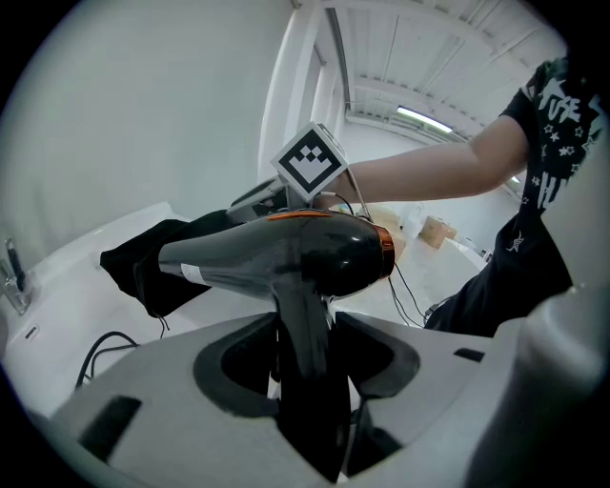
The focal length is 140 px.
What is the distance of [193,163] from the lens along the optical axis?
0.517m

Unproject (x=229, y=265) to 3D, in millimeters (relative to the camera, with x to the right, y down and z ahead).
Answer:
(-58, 17, 103)

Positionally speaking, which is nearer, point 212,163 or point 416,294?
point 212,163

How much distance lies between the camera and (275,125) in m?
0.881

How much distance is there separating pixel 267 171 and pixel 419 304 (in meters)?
2.128

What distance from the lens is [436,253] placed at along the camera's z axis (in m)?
2.640

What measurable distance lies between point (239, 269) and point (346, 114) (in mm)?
4622

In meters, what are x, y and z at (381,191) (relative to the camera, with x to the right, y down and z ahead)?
(0.121, -0.083, 0.206)

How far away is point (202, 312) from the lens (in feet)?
0.556

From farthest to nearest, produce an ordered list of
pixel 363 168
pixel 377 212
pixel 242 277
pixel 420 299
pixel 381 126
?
1. pixel 381 126
2. pixel 377 212
3. pixel 420 299
4. pixel 363 168
5. pixel 242 277

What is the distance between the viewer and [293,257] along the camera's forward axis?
0.328 feet

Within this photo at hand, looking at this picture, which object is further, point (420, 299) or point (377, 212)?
point (377, 212)

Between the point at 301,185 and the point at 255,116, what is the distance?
3.483ft

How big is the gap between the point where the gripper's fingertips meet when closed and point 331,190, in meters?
0.166

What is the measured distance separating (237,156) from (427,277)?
2769 mm

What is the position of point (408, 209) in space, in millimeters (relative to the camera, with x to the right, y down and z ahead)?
(2640, -869, 3177)

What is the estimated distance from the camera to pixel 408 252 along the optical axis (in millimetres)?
2390

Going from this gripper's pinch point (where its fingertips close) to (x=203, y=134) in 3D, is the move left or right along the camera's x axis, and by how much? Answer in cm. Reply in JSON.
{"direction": "left", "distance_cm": 49.1}

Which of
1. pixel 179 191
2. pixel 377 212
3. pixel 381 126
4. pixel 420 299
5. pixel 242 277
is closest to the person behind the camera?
pixel 242 277

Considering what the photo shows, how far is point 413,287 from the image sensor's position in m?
1.604

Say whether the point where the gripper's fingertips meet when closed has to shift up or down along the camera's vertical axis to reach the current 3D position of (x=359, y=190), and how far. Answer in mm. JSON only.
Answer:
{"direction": "up", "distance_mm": 135}

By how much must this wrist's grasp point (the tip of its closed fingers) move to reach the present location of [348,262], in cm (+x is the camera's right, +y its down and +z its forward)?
(2.4, -3.9, -0.7)

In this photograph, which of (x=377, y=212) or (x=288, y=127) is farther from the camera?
(x=377, y=212)

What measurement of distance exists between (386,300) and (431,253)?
92.12 inches

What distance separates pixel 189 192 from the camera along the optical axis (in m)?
0.551

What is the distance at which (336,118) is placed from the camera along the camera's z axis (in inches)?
87.07
